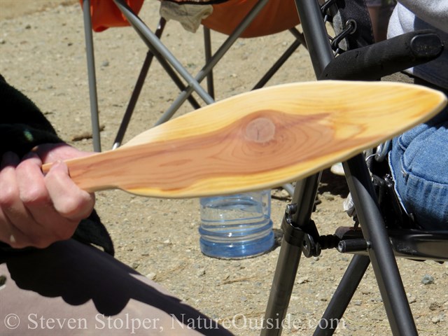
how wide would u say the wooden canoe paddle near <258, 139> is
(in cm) 9 cm.
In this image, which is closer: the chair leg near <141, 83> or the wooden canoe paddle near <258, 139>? The wooden canoe paddle.
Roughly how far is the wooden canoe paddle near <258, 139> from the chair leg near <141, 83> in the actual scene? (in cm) 162 cm.
